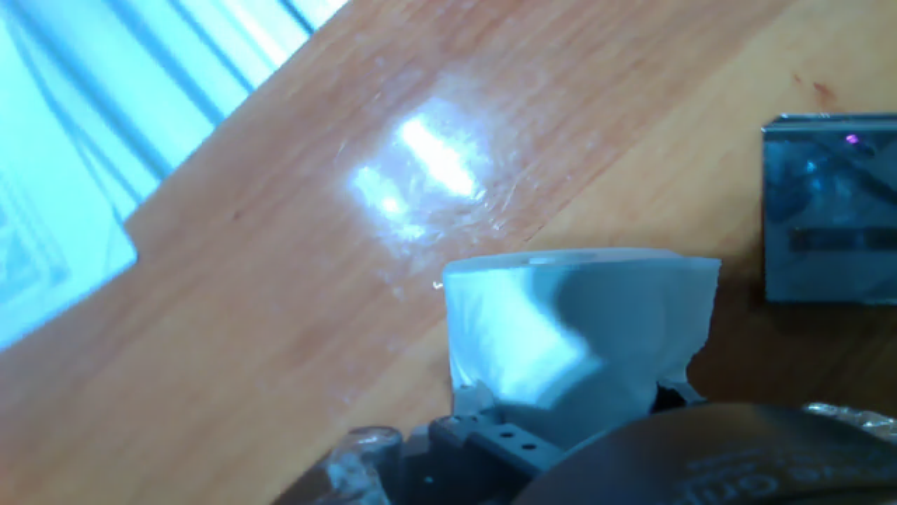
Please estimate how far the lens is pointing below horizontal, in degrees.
84°.

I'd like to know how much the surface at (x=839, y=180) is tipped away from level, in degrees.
2°.

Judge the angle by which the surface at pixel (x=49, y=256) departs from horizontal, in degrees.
1°.

